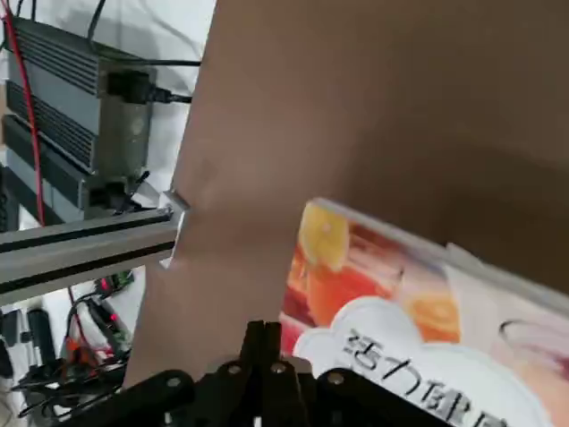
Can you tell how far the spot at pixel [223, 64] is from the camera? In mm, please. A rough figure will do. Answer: 287 millimetres
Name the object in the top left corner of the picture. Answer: It is a grey metal electronic unit with ridged sides and a black cable plugged into it.
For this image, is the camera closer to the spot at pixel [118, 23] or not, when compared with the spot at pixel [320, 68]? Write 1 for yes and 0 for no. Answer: 0
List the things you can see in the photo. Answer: gripper, printed box or book, brown surface, metal bar, grey electronic units, cables
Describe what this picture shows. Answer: A black gripper is held over a brown surface near a colourful item with fruit pictures and Chinese writing, with a metal bar, grey electronic units and cables off to the left.
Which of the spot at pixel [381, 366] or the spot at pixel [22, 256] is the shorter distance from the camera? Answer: the spot at pixel [381, 366]
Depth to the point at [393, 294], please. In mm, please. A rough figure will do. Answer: 164 millimetres
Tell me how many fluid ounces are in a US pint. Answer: 16 fluid ounces
